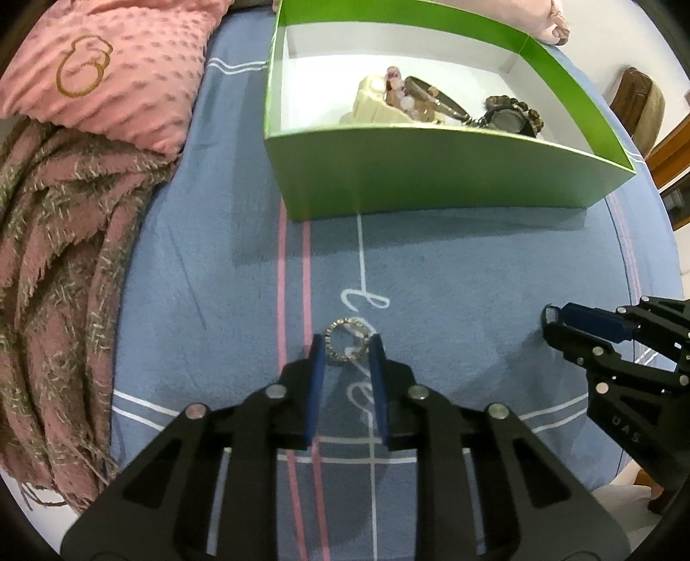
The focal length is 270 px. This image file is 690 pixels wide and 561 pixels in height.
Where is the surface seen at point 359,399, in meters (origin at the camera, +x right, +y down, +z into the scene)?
(0.008, 0.065, 0.128)

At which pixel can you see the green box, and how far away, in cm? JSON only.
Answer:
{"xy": [431, 177], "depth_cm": 12.1}

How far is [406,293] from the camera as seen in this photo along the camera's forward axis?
0.143m

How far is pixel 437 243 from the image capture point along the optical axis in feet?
0.496

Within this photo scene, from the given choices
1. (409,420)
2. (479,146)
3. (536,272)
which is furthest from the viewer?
(536,272)

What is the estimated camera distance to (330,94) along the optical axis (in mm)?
179

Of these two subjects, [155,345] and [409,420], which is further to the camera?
[155,345]

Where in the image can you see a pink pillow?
(108, 69)

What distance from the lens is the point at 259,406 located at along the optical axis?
6.9cm

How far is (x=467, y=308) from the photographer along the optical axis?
0.142m

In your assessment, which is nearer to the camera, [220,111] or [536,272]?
[536,272]

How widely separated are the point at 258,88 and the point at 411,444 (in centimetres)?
26.2

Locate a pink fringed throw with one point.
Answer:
[56,268]

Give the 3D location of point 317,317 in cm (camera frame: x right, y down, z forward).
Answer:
(-1.5, 2.2, 13.8)

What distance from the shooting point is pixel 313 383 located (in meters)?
0.085

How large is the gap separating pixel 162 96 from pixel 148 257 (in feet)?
0.383

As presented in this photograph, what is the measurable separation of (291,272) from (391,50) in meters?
0.247

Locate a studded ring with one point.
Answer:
[346,342]

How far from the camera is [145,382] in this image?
12.2 centimetres

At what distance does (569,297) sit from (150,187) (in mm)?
316

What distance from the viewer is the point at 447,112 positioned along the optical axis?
14.9 centimetres
